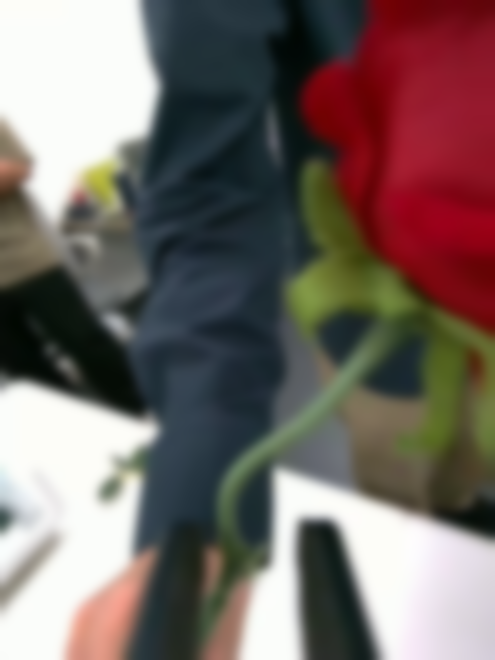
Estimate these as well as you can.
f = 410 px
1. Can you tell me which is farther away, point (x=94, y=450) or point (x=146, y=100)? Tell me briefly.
Probably point (x=146, y=100).
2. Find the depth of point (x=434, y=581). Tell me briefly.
42 centimeters, roughly.
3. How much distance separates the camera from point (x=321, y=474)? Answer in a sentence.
I'd estimate 137 centimeters.
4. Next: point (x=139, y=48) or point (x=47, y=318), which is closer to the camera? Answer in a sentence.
That's point (x=47, y=318).
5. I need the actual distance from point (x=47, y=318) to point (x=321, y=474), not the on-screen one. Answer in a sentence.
My estimate is 107 centimeters.
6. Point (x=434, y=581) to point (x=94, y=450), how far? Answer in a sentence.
It comes to 54 centimeters.
